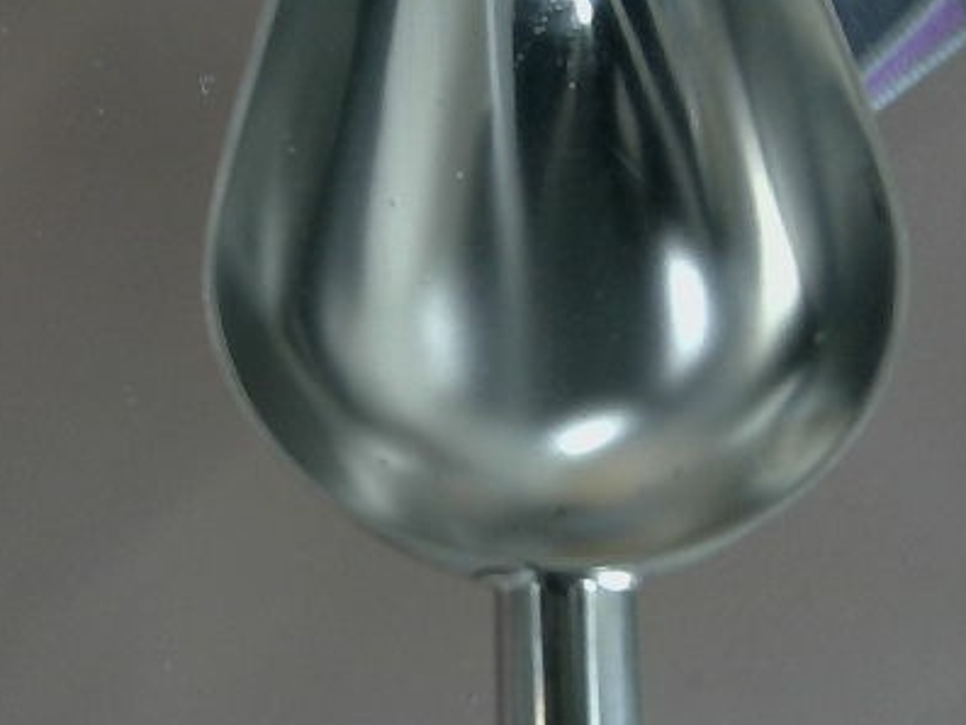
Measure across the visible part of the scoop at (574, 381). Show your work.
True span ≈ 8.7 cm
Opposite edges: (237, 381), (877, 381)
Apparent span = 877 - 237 = 640 px
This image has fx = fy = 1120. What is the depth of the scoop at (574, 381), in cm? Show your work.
Distance from the camera = focal length · true span / apparent span = 1120 · 8.7 / 640 = 15.2 cm
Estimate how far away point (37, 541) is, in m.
0.36
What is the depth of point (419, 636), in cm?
37.0
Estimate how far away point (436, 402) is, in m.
0.14
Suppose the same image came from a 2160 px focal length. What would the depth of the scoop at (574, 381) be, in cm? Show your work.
Distance from the camera = focal length · true span / apparent span = 2160 · 8.7 / 640 = 29.4 cm
